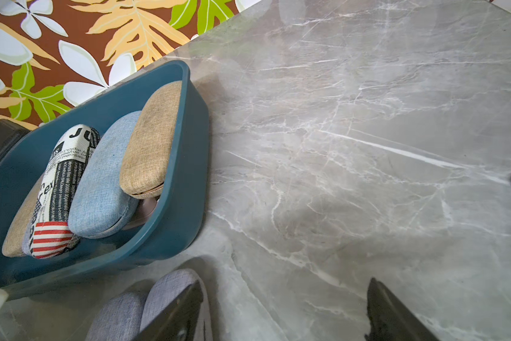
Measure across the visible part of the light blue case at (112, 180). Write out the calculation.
Physical size ≈ 15.4 cm
Endpoints: (91, 238), (139, 111)
Apparent size = sqrt((139 - 91)^2 + (238 - 111)^2) = 136 px
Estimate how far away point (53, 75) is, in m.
0.49
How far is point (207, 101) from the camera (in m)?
0.34
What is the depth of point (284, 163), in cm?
23.2
